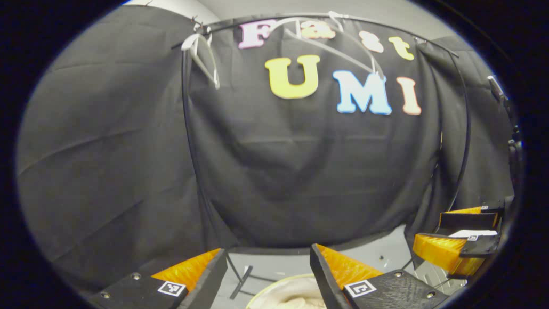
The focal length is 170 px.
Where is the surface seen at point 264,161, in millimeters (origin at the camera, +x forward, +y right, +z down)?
(531, -31, 23)

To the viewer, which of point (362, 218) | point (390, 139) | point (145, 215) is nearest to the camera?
point (145, 215)

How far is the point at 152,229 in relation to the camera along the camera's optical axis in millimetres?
387

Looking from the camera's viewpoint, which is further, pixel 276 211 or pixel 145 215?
pixel 276 211

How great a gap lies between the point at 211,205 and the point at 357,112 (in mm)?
627

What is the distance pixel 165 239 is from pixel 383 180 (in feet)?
2.68

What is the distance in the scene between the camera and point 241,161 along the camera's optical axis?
0.55 m

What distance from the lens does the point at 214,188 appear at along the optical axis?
1.857ft

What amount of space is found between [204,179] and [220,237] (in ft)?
1.00

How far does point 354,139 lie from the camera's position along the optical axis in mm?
492

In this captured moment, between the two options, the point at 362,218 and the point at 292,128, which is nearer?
the point at 292,128

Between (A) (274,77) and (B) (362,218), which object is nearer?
(A) (274,77)

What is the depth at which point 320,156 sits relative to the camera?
0.51 metres

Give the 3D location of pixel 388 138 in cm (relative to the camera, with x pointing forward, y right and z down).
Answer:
(49.0, 39.0, -7.2)

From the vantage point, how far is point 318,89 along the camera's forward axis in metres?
0.46

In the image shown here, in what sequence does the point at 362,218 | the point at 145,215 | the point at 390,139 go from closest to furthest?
the point at 145,215, the point at 390,139, the point at 362,218

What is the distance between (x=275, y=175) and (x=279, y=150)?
0.09 meters

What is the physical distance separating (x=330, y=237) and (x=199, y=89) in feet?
2.62

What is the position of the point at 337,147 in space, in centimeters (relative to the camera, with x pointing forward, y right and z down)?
(50.1, 19.3, -2.8)

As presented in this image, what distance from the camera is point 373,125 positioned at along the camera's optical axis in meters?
0.48

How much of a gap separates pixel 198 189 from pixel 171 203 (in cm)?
12.7

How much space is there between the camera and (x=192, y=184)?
56.2 cm

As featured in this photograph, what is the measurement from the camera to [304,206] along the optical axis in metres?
0.56
